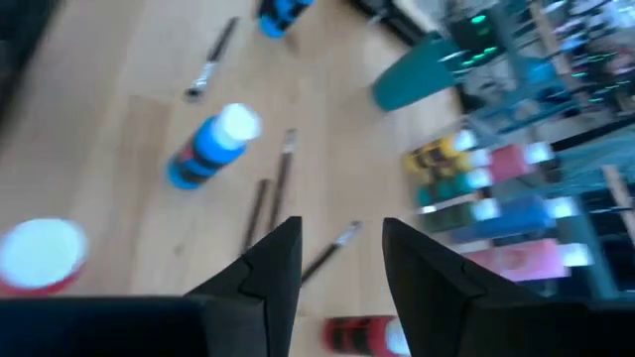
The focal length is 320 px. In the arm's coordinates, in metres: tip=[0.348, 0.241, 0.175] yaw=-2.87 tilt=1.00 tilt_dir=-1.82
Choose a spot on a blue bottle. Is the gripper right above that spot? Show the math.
Blue bottle: pixel (214, 147)
Going straight down, the gripper lands at: (177, 289)
Gap right in the image ≈ -0.014 m (measured parallel to the ground, though from here the point appears right of the landing spot)
Gap up in the image ≈ 0.084 m
Image right, in the arm's axes = (cos(yaw), sin(yaw)) = (cos(-2.87), sin(-2.87)) = (-0.963, -0.268)
Image up, in the arm's axes = (-sin(yaw), cos(yaw)) = (0.268, -0.963)
Move = gap right × image right + gap up × image up = -0.014 × (-0.963, -0.268) + 0.084 × (0.268, -0.963) = (0.036, -0.077) m
Goal = tip + move = (0.348, 0.241) + (0.036, -0.077) = (0.384, 0.164) m
Length of the move = √(0.036² + (-0.077)²) = 0.085 m
Lined up (within 0.02 m)? 0.085 ≥ 0.02, so no
